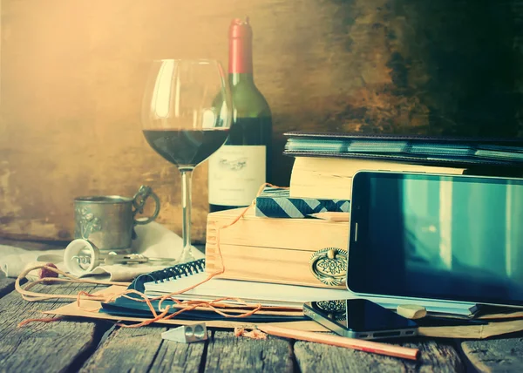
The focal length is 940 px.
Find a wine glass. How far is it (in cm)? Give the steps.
Location: (186, 120)
Edge pixels: (184, 261), (186, 59)
Span in pixels = √((186 − 184)² + (261 − 59)²) = 202 px
True span ≈ 21.4 cm
Distance from the camera = focal length × true span ÷ span in pixels = 940 × 21.4 ÷ 202 = 99.6 cm
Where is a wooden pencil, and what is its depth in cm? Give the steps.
Location: (343, 342)
Edge pixels: (258, 328), (418, 356)
Span in pixels = √((418 − 258)² + (356 − 328)²) = 162 px
True span ≈ 12.6 cm
Distance from the camera = focal length × true span ÷ span in pixels = 940 × 12.6 ÷ 162 = 73.1 cm
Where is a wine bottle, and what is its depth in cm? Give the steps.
Location: (243, 132)
Edge pixels: (238, 206), (247, 18)
Span in pixels = √((247 − 238)² + (206 − 18)²) = 188 px
True span ≈ 21.6 cm
Distance from the camera = focal length × true span ÷ span in pixels = 940 × 21.6 ÷ 188 = 108.0 cm
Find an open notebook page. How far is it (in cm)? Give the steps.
Location: (286, 294)
Edge pixels: (147, 283), (474, 307)
Span in pixels = √((474 − 147)² + (307 − 283)²) = 328 px
True span ≈ 29.1 cm
Distance from the camera = focal length × true span ÷ span in pixels = 940 × 29.1 ÷ 328 = 83.4 cm
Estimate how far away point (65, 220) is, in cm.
120.6
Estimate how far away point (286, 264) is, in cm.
88.3
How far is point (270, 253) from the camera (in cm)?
88.6
